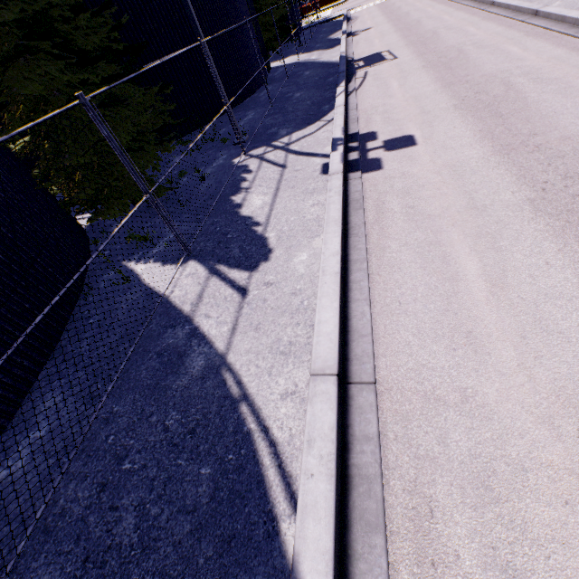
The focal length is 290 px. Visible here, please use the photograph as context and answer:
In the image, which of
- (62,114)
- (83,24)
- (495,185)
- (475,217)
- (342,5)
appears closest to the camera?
(475,217)

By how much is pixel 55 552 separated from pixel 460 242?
641cm

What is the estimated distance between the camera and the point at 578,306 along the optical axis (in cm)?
333

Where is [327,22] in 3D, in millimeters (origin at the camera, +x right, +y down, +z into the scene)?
(4445, -30906, 33469)

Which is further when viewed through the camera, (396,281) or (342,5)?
(342,5)

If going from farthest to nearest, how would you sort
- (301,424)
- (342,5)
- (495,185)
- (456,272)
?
(342,5), (495,185), (456,272), (301,424)

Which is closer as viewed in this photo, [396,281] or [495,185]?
[396,281]

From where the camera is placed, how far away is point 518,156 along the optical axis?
221 inches

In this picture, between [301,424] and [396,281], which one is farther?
[396,281]

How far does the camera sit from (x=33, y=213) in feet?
21.1

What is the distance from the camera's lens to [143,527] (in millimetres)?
3199

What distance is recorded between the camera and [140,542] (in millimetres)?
3117

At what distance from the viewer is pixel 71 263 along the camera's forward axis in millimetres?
6855

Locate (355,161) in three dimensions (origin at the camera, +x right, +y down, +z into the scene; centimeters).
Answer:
(166, -323, 731)

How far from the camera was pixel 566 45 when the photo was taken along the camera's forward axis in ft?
28.2

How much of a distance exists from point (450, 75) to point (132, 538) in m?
13.9

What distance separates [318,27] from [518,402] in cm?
4158

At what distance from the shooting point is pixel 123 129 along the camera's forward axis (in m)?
7.76

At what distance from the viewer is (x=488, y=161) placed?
5.77 m

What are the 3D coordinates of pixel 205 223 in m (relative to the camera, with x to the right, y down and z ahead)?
(-2.11, -1.68, 7.29)

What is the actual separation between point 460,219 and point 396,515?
4.38 m

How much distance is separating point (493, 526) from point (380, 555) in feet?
3.10

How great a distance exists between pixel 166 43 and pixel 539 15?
15.0 metres
